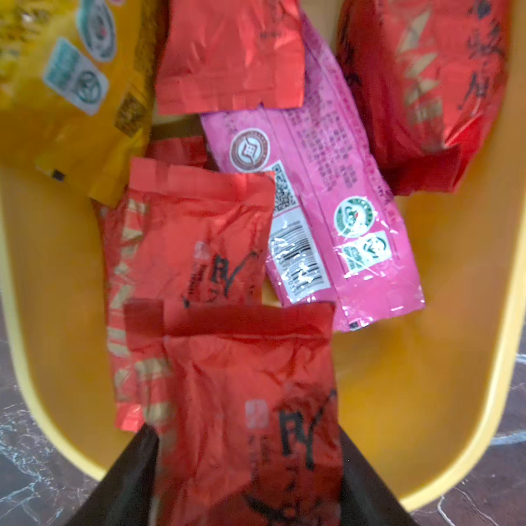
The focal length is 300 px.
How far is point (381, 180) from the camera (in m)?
0.106
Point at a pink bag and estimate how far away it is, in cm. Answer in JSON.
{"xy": [339, 249], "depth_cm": 11.1}
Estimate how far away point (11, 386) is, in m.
0.194
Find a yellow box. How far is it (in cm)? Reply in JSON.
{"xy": [424, 369], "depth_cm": 11.7}
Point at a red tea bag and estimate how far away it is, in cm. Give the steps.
Pixel: (231, 64)
Opposite edges: (162, 57), (303, 57)
Size in the image = 303 - 162 = 141 px
True size ≈ 4.9 cm
Depth = focal length · true size / size in the image = 300 · 4.9 / 141 = 10.4 cm
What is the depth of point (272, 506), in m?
0.065
